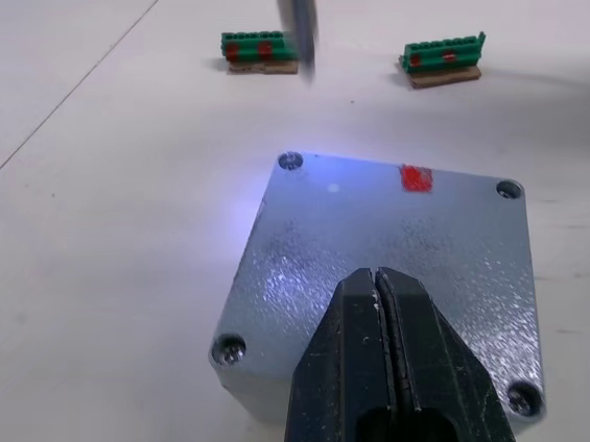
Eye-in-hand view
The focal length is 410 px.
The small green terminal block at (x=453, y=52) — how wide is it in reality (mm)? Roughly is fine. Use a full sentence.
Width-wise, the small green terminal block at (x=453, y=52) comes in at 15 millimeters.

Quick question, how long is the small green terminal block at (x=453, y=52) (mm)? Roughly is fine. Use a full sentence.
The true length of the small green terminal block at (x=453, y=52), not its pixel size, is 46 millimeters.

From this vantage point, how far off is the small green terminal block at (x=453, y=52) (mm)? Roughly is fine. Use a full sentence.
From the look of it, the small green terminal block at (x=453, y=52) is 227 millimeters from the camera.

